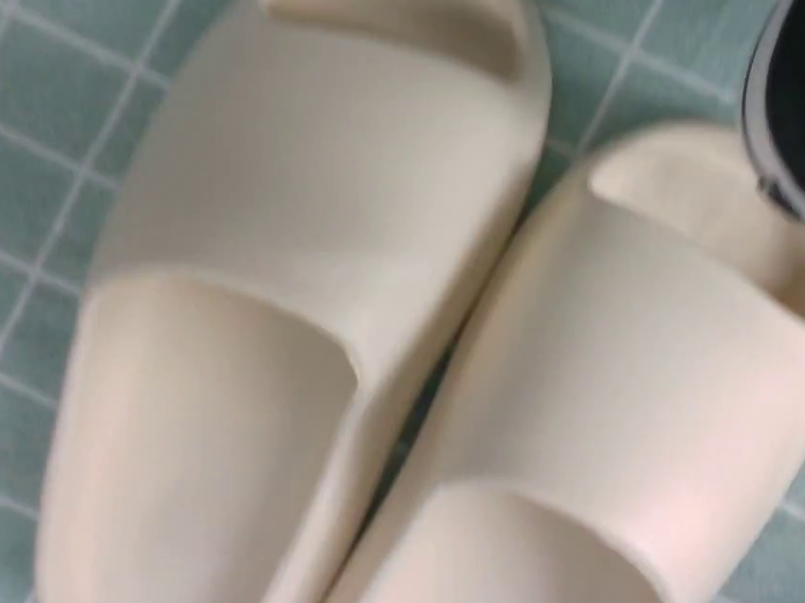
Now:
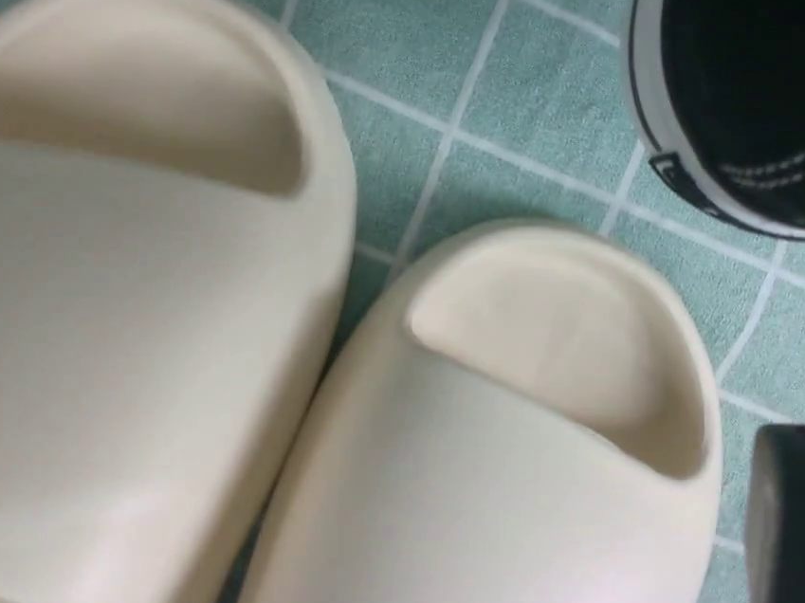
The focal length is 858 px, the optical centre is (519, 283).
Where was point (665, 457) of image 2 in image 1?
[794, 313]
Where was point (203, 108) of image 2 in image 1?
[448, 21]
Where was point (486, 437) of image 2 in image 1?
[651, 264]
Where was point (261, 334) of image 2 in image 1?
[486, 177]
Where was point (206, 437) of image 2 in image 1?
[446, 243]
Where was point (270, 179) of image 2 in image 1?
[495, 72]
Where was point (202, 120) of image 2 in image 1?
[447, 30]
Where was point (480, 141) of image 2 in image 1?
[655, 58]
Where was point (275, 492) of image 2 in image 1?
[482, 312]
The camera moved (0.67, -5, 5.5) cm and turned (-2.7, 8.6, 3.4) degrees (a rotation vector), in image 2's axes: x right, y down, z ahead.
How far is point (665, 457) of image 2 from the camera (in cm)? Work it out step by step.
Same point in image 1: (794, 313)
Lens distortion: small
Corrected for the turn = (794, 313) rotated by (2.7, -8.6, -3.4) degrees = (658, 260)
Shift in y = 260 - 457 = -197 px
Pixels from centre = 260 - 283 = -23 px
Depth = (focal length × move down - pixels from centre × move ahead) / shift = (858 × (-5) - (-23) × 5.5) / (-197) = (-4290 - (-126.5)) / (-197) = -4163.5 / (-197) = 21.1 cm
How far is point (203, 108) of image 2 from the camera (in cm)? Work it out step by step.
Same point in image 1: (448, 21)
Lens distortion: small
Corrected for the turn = (448, 21) rotated by (2.7, -8.6, -3.4) degrees = (296, -23)
Shift in y = -23 - 108 = -131 px
Pixels from centre = -23 - 283 = -306 px
Depth = (focal length × move down - pixels from centre × move ahead) / shift = (858 × (-5) - (-306) × 5.5) / (-131) = (-4290 - (-1683)) / (-131) = -2607 / (-131) = 19.9 cm
